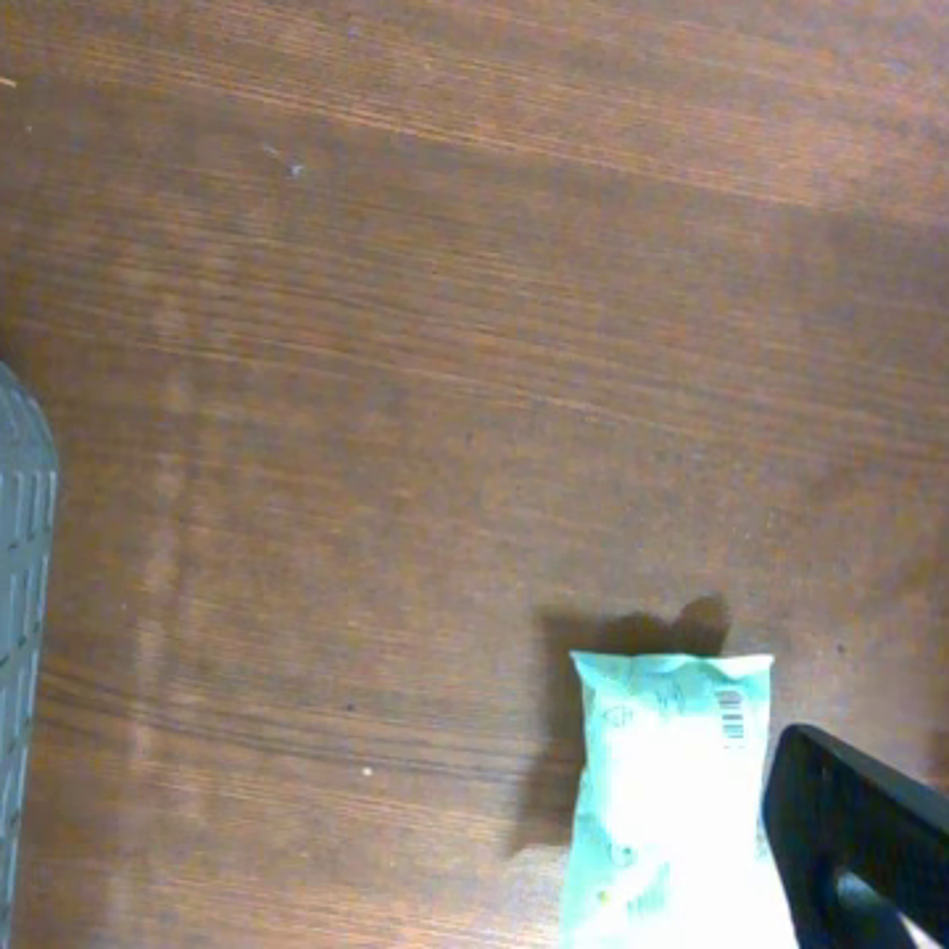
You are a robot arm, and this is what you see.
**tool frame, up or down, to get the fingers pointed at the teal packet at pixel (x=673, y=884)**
down

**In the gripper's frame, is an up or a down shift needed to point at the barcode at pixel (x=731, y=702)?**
down

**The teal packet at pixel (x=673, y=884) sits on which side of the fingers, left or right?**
right

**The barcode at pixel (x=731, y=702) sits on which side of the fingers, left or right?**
right

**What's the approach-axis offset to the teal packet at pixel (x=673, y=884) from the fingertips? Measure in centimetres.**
16.3 centimetres

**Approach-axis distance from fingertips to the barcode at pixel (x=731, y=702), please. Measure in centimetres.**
19.4 centimetres

